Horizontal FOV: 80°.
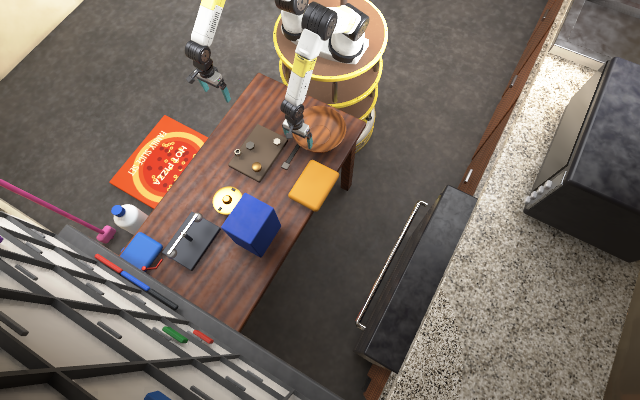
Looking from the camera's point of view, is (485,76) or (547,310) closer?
(547,310)

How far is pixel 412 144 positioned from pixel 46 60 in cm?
297.5

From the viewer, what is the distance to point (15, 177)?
2695 millimetres

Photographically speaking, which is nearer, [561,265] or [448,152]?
[561,265]

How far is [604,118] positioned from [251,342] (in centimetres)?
147.8

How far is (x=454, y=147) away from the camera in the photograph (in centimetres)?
266.8

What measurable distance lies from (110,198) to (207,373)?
213.9 centimetres

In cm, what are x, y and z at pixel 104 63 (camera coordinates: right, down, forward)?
(-172.0, -109.0, 303.7)

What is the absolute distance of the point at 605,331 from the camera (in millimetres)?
1348

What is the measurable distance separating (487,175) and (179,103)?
2259 mm

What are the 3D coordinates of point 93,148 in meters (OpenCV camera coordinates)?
(-1.643, -0.374, 2.759)

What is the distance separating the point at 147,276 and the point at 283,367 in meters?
0.66

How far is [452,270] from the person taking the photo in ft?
4.73

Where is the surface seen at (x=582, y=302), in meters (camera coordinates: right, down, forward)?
(0.956, 0.373, 1.386)

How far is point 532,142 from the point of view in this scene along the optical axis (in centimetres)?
162.5

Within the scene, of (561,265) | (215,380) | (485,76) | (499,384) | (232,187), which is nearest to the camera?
(215,380)

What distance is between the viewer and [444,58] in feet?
9.67

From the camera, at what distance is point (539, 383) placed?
1296 mm

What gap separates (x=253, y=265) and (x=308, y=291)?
784 mm

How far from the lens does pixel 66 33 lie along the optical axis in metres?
3.16

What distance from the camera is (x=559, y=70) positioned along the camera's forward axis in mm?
1753

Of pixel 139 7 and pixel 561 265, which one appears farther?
pixel 139 7

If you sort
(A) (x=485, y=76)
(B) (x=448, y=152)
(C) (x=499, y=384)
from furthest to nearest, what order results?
(A) (x=485, y=76)
(B) (x=448, y=152)
(C) (x=499, y=384)
